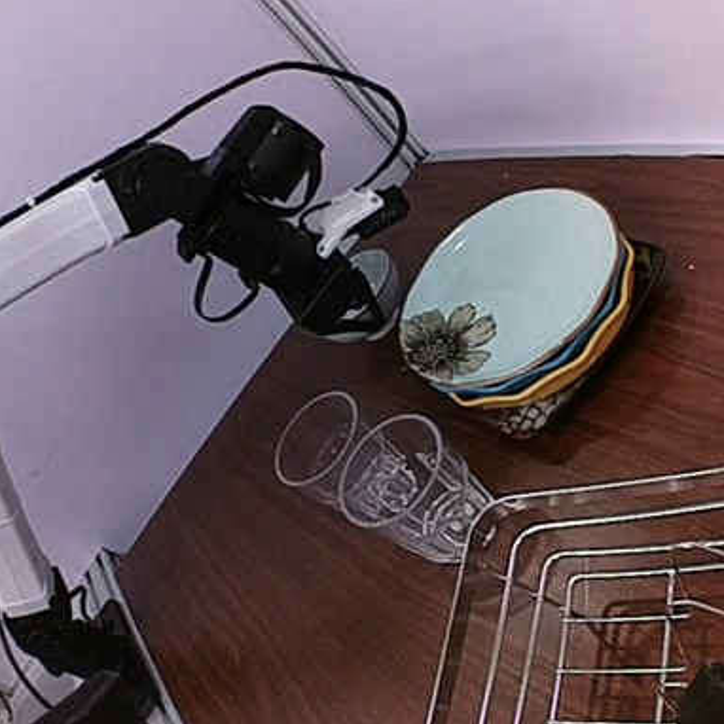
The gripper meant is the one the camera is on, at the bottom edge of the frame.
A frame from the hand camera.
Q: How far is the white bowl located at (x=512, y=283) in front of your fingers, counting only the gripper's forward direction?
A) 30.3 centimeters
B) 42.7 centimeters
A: B
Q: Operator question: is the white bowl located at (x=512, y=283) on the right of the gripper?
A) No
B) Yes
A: B
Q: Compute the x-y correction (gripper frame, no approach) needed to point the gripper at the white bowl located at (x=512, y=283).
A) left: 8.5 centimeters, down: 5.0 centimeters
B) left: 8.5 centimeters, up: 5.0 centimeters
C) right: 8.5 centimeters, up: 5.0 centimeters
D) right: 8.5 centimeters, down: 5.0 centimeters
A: D
